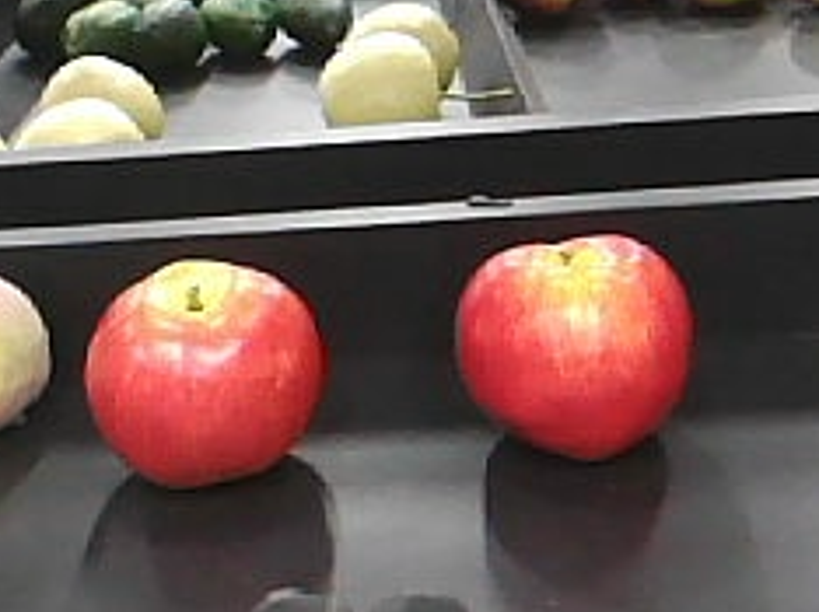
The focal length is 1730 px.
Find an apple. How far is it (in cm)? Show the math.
Pixel: (204, 361)
Edges: (85, 374), (323, 374)
Size in pixels = 323 - 85 = 238 px
True size: about 9.9 cm
Depth = focal length * true size / size in pixels = 1730 * 9.9 / 238 = 72.0 cm
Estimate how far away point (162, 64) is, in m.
1.304
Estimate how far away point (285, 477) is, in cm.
74.0
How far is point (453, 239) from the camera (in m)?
0.812
